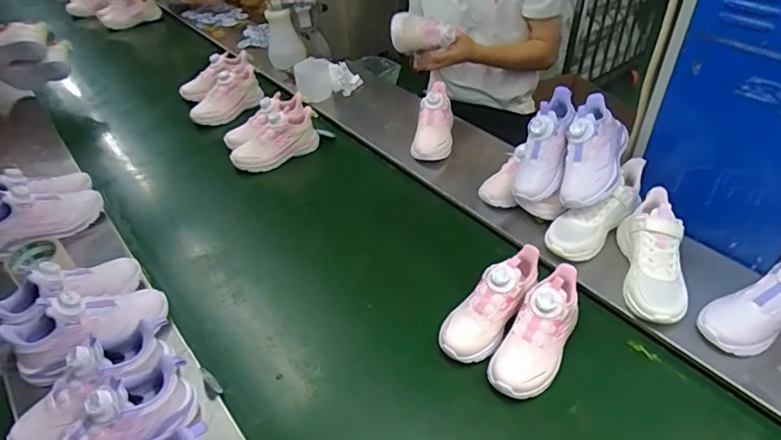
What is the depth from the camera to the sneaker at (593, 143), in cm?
87.8
